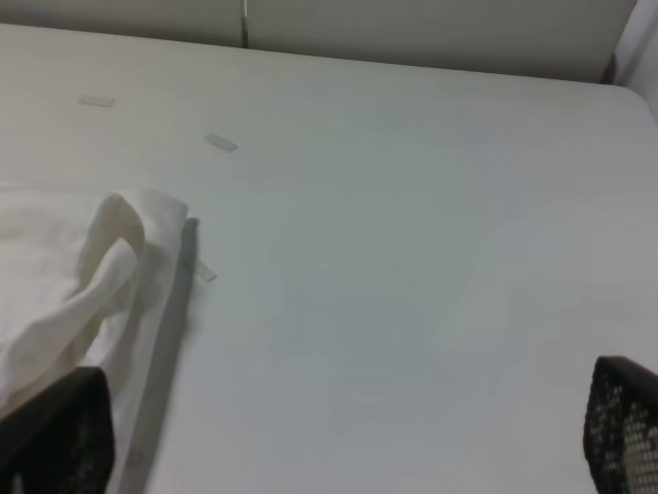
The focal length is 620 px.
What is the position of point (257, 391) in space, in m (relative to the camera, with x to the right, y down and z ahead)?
(-0.043, 0.086, 0.382)

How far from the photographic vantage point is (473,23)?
0.654 m

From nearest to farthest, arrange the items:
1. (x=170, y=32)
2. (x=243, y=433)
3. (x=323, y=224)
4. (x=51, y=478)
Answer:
(x=51, y=478)
(x=243, y=433)
(x=323, y=224)
(x=170, y=32)

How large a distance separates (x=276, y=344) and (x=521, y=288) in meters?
0.188

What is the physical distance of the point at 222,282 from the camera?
440mm

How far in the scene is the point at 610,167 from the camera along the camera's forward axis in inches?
22.56

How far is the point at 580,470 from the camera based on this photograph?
360 millimetres

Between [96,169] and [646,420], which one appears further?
[96,169]

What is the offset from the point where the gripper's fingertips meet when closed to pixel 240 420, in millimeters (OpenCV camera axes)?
(-56, 69, 248)

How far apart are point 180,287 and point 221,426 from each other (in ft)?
0.359

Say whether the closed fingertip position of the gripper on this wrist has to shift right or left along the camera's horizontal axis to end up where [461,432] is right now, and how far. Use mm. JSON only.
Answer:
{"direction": "right", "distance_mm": 76}

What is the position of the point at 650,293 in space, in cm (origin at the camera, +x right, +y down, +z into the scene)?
(24.0, 3.2, 46.5)

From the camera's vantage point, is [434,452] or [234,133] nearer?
[434,452]

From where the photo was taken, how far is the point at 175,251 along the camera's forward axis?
423 millimetres

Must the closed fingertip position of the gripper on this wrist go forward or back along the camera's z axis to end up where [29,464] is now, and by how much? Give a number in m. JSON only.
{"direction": "back", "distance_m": 0.030}

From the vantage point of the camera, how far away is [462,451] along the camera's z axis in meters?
0.366

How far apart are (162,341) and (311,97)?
0.316 metres

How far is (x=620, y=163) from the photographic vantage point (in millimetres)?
578

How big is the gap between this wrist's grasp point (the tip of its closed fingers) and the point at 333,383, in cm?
27.7

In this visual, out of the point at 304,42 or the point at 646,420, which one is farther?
the point at 304,42

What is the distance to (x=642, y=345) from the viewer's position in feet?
1.413

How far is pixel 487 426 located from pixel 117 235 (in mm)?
257

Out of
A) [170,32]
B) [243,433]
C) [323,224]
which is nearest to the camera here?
[243,433]

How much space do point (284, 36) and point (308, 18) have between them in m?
0.035

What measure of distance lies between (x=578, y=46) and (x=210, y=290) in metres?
0.492

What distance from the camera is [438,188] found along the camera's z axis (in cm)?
53.4

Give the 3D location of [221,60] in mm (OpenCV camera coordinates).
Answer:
(-110, -199, 648)
